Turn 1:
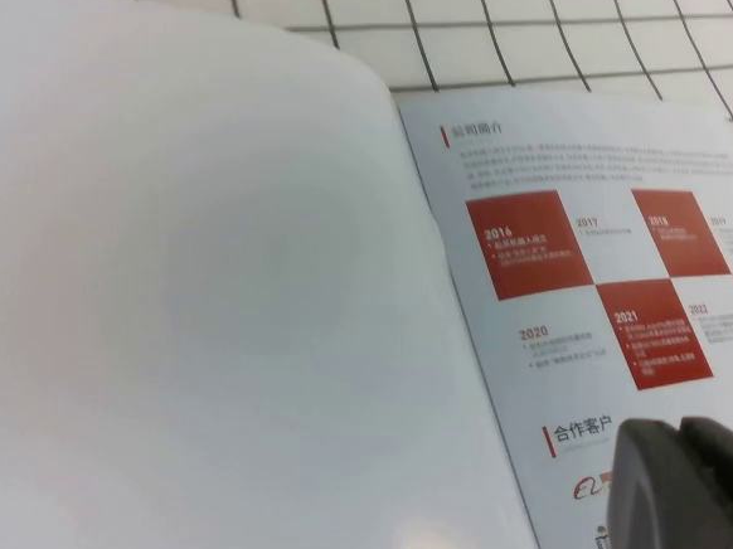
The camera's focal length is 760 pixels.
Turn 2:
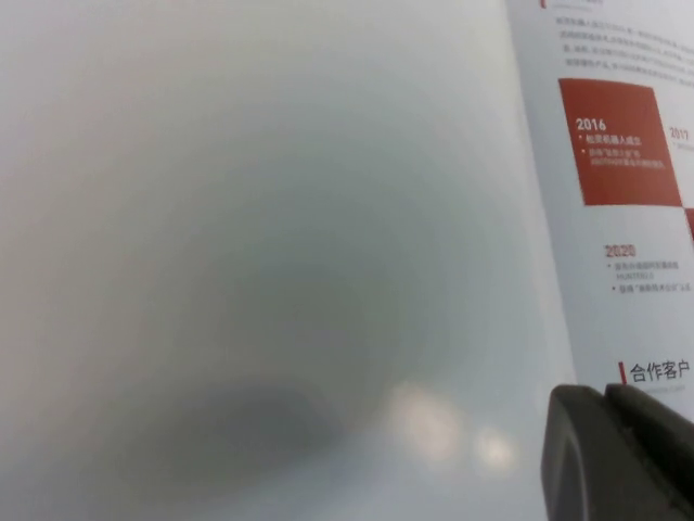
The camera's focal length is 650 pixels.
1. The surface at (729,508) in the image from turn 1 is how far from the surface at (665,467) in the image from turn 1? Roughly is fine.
1 centimetre
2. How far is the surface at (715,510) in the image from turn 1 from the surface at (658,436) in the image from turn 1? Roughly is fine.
2 centimetres
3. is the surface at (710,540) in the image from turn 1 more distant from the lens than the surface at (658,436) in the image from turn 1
no
